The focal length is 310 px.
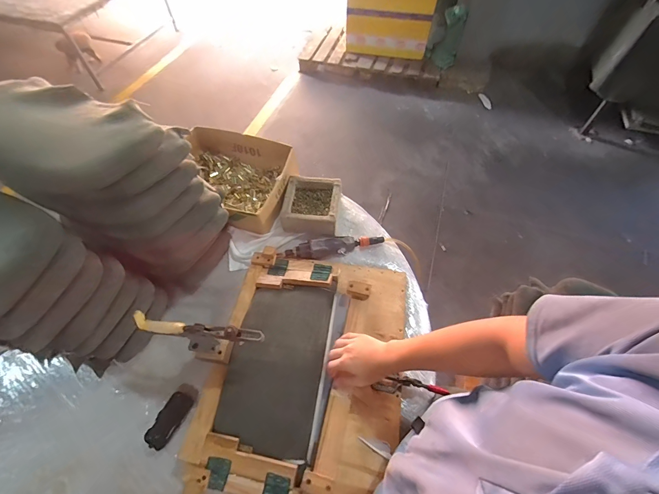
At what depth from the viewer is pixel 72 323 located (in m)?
0.608

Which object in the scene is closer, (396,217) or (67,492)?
(67,492)

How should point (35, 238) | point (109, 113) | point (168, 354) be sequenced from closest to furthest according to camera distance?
point (35, 238)
point (109, 113)
point (168, 354)

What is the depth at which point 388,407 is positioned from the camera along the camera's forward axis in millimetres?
681

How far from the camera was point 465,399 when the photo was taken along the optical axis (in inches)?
20.07

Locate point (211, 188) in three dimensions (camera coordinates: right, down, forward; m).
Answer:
(-0.308, -0.152, 0.814)

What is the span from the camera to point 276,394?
0.652 metres

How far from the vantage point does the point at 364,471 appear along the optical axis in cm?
62.4

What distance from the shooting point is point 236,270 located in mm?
903

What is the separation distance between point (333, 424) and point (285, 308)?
0.886 feet

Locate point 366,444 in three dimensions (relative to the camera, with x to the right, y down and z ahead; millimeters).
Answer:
(77, 407, 645)

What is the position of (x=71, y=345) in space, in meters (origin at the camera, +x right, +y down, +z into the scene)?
(-0.518, 0.199, 0.630)

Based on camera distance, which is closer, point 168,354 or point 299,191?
point 168,354

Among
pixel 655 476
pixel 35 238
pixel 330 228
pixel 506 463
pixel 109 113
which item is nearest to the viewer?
pixel 655 476

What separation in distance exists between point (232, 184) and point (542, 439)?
1011 millimetres

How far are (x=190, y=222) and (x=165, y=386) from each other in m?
0.395

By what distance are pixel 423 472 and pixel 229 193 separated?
0.907 metres

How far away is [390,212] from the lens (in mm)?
2060

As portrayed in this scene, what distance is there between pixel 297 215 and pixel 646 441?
800mm

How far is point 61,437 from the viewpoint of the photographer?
684mm

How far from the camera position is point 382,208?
2.089 metres

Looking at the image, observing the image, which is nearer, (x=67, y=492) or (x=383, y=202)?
(x=67, y=492)

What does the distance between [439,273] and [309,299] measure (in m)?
1.109
